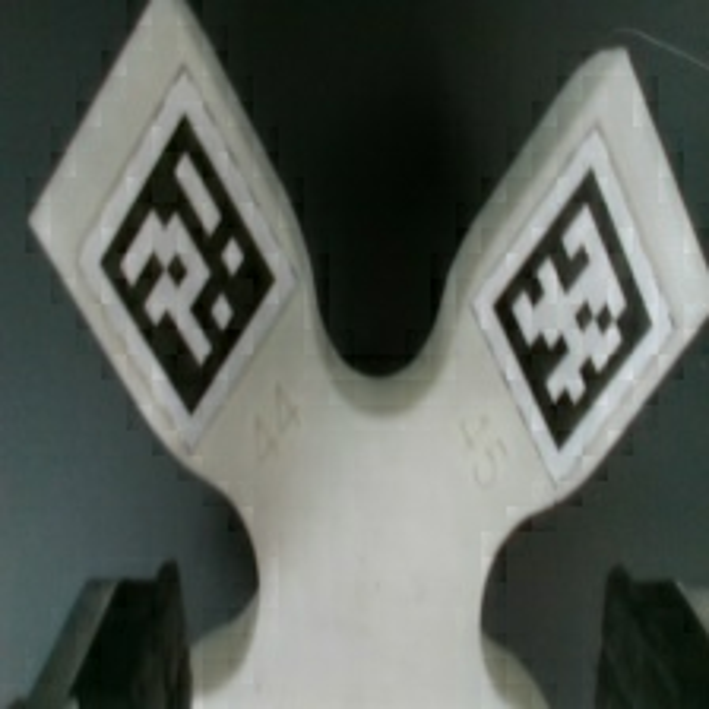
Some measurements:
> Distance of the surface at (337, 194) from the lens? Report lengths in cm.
That's 11.6 centimetres.
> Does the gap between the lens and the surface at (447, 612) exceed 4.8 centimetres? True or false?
True
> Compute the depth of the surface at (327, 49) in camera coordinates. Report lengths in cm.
11.2 centimetres, roughly.
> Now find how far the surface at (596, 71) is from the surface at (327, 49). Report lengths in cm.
That's roughly 5.6 centimetres.
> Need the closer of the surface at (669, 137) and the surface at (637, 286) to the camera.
I'd say the surface at (637, 286).
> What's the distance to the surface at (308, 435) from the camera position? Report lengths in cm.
About 8.6 centimetres.
